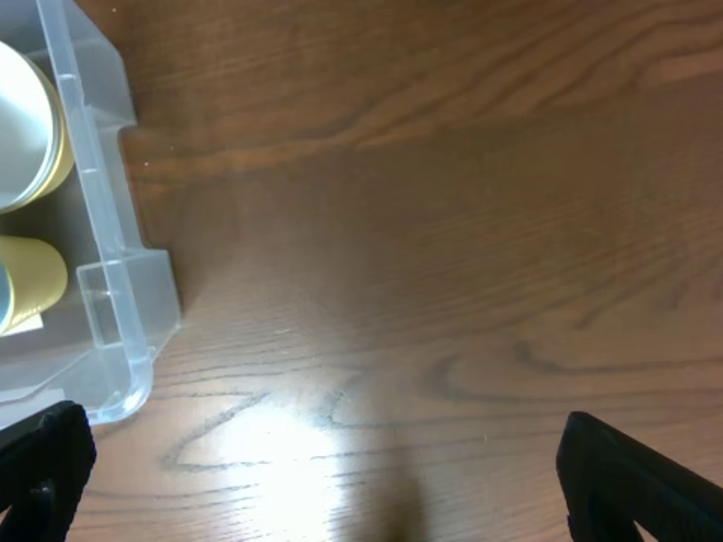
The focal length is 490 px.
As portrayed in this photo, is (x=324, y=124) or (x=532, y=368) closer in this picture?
(x=324, y=124)

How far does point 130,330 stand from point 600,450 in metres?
0.23

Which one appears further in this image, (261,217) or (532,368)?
(532,368)

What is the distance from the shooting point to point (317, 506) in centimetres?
42.2

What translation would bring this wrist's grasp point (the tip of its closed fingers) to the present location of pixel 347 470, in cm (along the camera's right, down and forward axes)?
(-0.4, 13.7, 32.5)

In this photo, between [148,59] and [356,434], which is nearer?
[148,59]

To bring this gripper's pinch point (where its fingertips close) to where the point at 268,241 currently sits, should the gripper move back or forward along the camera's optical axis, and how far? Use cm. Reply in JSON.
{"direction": "forward", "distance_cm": 29.8}

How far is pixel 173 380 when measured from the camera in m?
0.40

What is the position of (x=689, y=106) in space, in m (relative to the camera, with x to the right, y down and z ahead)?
(0.253, -0.128, 0.400)

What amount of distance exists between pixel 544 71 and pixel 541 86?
1.1 cm

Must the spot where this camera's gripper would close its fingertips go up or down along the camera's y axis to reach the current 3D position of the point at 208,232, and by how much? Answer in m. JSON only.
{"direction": "up", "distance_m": 0.066}

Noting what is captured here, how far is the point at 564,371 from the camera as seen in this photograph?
1.377 ft

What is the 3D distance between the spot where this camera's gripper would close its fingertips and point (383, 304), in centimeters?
31.1

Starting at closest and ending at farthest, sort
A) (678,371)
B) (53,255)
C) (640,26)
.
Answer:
(53,255) < (640,26) < (678,371)

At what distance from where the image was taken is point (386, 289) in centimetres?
40.3

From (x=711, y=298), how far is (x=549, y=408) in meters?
0.16

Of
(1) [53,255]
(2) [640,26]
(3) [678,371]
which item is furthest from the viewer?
(3) [678,371]

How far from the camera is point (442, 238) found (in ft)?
1.31

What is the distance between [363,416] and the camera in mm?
414

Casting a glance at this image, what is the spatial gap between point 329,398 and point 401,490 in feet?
0.34

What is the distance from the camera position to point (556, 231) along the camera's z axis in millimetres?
406

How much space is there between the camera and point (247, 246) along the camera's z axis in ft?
1.28

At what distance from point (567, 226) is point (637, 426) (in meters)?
0.18

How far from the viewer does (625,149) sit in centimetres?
40.1

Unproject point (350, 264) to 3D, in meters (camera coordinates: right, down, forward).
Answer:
(-0.010, -0.005, 0.398)

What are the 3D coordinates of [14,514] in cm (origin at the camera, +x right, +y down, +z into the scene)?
(-5.7, 4.0, 7.5)

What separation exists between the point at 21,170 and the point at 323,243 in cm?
23.6
